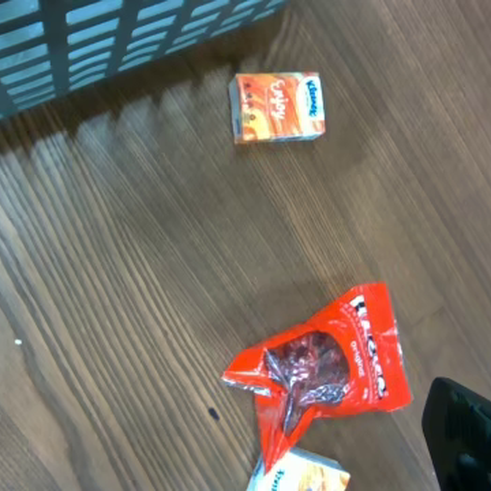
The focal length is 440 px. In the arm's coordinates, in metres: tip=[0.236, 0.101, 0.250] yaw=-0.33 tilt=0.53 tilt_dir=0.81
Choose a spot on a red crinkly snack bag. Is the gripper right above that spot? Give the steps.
Red crinkly snack bag: at (322, 373)
Where the gripper would land: (122, 296)
Gap right in the picture: about 0.152 m
Gap up in the picture: about -0.059 m
Picture right, in the arm's axes = (cos(yaw), sin(yaw)) = (cos(-0.33), sin(-0.33)) = (0.946, -0.324)
Picture up, in the arm's axes = (-sin(yaw), cos(yaw)) = (0.324, 0.946)
Move = gap right * picture right + gap up * picture up = 0.152 * (0.946, -0.324) + (-0.059) * (0.324, 0.946) = (0.125, -0.105) m
Target = tip + move = (0.236, 0.101) + (0.125, -0.105) = (0.361, -0.004) m
Length of the move = sqrt(0.125^2 + (-0.105)^2) = 0.163 m
Lined up (within 0.02 m)? 0.163 >= 0.02, so no
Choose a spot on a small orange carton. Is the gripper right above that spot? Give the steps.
Small orange carton: at (277, 101)
Where the gripper would land: (122, 296)
Gap right in the picture: about 0.120 m
Gap up in the picture: about 0.157 m
Picture right, in the arm's axes = (cos(yaw), sin(yaw)) = (cos(-0.33), sin(-0.33)) = (0.946, -0.324)
Picture up, in the arm's axes = (-sin(yaw), cos(yaw)) = (0.324, 0.946)
Move = gap right * picture right + gap up * picture up = 0.120 * (0.946, -0.324) + 0.157 * (0.324, 0.946) = (0.164, 0.110) m
Target = tip + move = (0.236, 0.101) + (0.164, 0.110) = (0.400, 0.211) m
Length of the move = sqrt(0.164^2 + 0.110^2) = 0.197 m
Lined up (within 0.02 m)? 0.197 >= 0.02, so no
